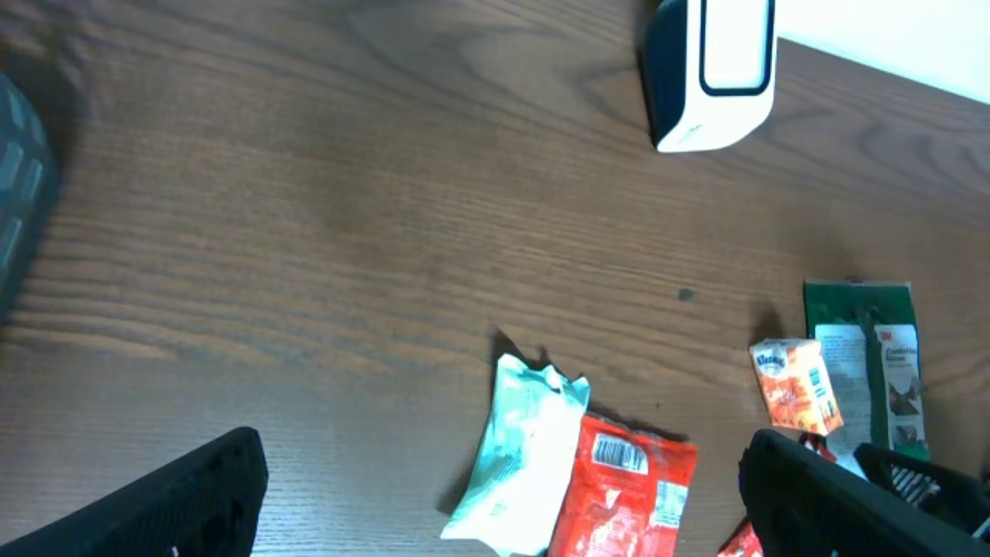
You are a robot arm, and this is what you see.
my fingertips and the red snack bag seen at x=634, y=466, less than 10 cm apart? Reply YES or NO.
NO.
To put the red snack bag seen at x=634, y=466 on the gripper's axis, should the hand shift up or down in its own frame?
Down.
